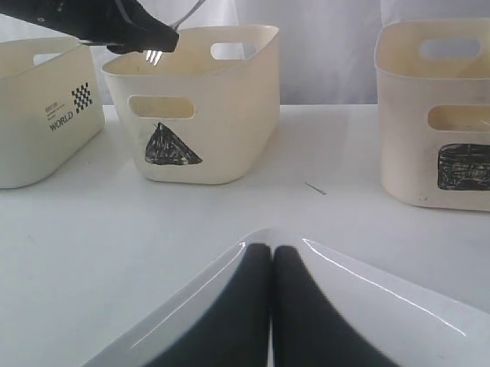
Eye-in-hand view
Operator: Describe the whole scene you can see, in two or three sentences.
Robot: Cream bins with rounded cut-outs and dark patches on their fronts are lined up along the back of a pale surface. At the upper left, a dark arm or gripper is over the bins near a thin, light-coloured item. A dark, blurred shape rises from the bottom centre, in front of a large pale shape with light edges.
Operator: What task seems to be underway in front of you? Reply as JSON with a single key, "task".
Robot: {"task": "possibly moving a thin, light-coloured object into or out of one of the bins"}
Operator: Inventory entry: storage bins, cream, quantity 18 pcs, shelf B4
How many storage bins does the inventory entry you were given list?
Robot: The entry lists 18 pcs.
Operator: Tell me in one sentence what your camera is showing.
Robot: Several cream-coloured bins with cut-out openings stand on a pale surface, with a dark arm or gripper reaching in at the upper left and a blurry dark shape at the bottom.
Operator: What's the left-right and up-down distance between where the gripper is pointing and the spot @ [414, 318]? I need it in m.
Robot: 0.114 to the right, 0.166 down
